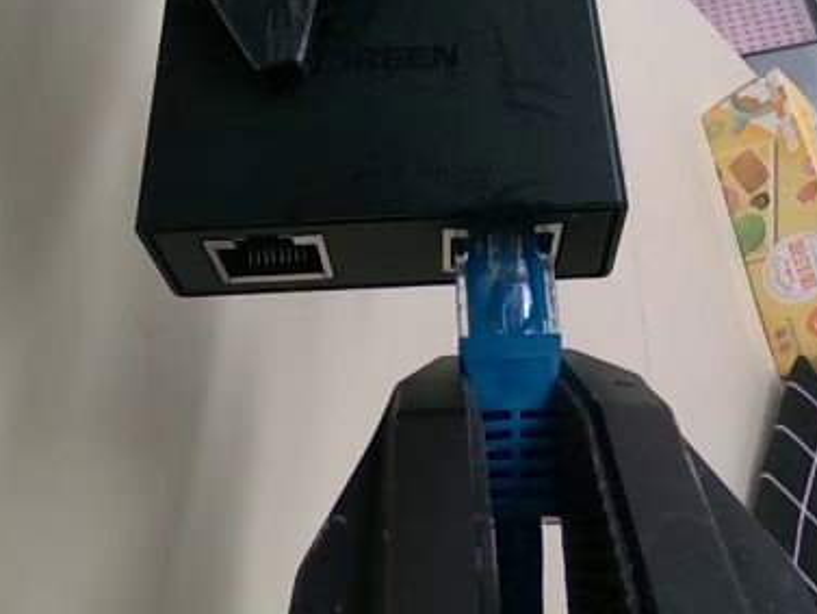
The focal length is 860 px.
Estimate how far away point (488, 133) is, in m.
0.106
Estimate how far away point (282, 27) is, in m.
0.110
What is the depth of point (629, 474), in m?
0.071
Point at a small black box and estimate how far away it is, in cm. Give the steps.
Pixel: (449, 109)
Endpoints: (152, 120), (608, 98)
Size in the image = √((608 − 152)² + (120 − 98)²) = 457 px
Physical size ≈ 5.9 cm
Distance from the camera = focal length × physical size / size in the image = 860 × 5.9 / 457 = 11.1 cm
